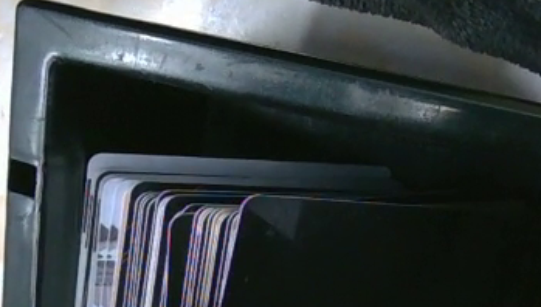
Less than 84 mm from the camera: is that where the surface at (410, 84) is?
no
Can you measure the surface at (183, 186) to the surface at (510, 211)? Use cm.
7.2 cm
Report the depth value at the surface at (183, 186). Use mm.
149 mm
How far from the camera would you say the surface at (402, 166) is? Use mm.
159 mm
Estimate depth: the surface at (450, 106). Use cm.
11.3 cm
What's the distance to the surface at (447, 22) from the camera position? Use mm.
133 mm
